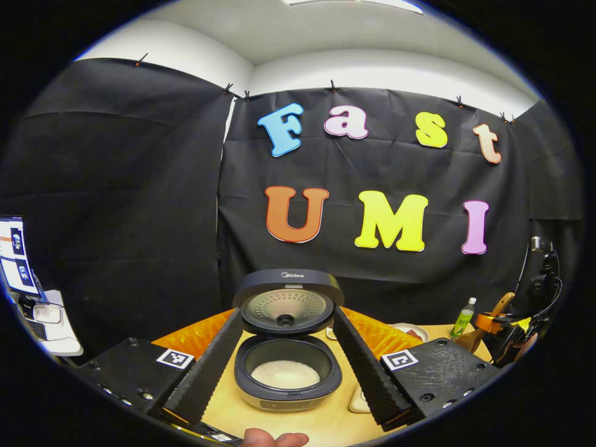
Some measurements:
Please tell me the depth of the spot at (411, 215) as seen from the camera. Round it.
0.79 meters
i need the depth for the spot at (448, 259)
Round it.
0.71 meters
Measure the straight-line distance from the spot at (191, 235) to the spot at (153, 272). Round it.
0.29 meters
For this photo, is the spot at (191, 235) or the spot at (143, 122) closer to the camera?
the spot at (143, 122)
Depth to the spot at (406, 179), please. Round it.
0.79 meters
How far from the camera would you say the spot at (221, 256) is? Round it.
1.04 meters
